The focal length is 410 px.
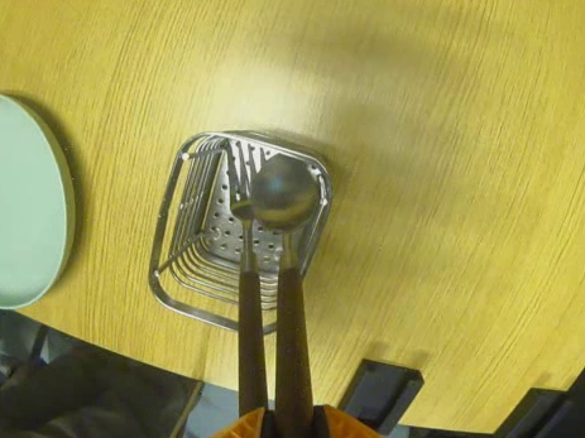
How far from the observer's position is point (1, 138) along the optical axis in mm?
290

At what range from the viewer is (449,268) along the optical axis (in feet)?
0.952

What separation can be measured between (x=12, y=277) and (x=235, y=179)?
0.811 ft

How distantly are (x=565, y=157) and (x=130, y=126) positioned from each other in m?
0.329

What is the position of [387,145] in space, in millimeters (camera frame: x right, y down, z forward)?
(65, -58, 276)

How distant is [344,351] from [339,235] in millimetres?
110

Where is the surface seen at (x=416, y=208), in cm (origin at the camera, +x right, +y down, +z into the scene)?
(8.7, -0.9, 28.4)

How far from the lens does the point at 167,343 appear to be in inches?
12.92

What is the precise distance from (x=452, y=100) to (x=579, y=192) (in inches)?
5.17

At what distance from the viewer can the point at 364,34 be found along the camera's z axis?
0.855 ft

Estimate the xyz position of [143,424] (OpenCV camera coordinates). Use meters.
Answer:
(-0.247, 0.386, 0.572)

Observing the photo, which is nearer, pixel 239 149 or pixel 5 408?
pixel 239 149

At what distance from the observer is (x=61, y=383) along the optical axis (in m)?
0.594

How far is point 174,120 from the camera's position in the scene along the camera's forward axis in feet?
0.932

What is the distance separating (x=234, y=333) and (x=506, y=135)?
27.3cm

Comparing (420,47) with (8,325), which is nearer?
(420,47)

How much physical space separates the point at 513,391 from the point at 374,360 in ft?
0.481

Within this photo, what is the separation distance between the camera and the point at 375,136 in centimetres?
27.6

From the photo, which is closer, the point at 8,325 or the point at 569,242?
the point at 569,242

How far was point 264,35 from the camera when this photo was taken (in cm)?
26.6

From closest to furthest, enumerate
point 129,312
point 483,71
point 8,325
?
point 483,71 → point 129,312 → point 8,325

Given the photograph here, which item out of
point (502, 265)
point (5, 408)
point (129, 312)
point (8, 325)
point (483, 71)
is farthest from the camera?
point (8, 325)

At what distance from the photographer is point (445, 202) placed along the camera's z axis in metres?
0.281
